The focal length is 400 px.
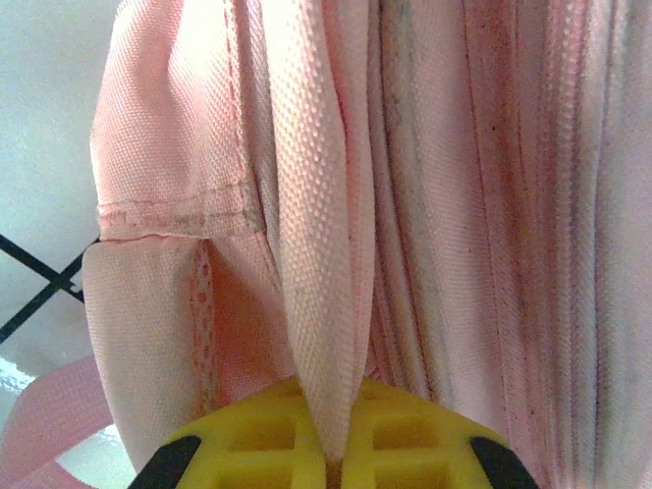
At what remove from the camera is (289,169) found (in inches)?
2.63

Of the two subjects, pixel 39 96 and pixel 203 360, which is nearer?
pixel 203 360

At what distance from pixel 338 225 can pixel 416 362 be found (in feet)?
0.180

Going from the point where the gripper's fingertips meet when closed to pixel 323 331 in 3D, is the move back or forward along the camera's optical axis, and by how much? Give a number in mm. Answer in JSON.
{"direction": "back", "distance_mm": 26}

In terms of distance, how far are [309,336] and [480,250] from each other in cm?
5.8

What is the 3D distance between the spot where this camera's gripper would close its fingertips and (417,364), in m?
0.026

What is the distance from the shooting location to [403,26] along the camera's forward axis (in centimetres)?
8.4

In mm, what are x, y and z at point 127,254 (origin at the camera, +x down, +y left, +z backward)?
(2, 42, -85)

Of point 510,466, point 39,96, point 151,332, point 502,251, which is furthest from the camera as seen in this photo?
point 39,96

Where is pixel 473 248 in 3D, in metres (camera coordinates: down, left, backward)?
(0.000, -0.038, -0.103)

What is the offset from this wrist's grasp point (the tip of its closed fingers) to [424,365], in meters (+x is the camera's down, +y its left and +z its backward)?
(-0.003, -0.025, -0.012)

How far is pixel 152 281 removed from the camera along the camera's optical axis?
0.084 metres

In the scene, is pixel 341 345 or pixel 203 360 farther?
pixel 203 360

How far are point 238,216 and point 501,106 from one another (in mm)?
68

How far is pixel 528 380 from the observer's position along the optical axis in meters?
0.113

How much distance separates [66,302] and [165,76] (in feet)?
0.324

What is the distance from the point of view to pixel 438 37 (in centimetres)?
8.8

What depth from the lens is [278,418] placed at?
0.072 m

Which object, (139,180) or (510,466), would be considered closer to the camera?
(510,466)

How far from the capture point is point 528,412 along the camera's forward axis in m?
0.115

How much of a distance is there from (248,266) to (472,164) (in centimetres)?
6.0

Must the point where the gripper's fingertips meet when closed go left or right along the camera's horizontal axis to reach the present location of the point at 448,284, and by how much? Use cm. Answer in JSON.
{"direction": "right", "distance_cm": 3.0}

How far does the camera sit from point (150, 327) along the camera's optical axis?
84 mm

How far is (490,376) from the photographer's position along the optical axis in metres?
0.112

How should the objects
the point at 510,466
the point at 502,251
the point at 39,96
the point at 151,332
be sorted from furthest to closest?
the point at 39,96
the point at 502,251
the point at 151,332
the point at 510,466

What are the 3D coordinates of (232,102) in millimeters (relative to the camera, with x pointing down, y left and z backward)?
(-29, 18, -80)

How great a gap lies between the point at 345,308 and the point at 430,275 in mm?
38
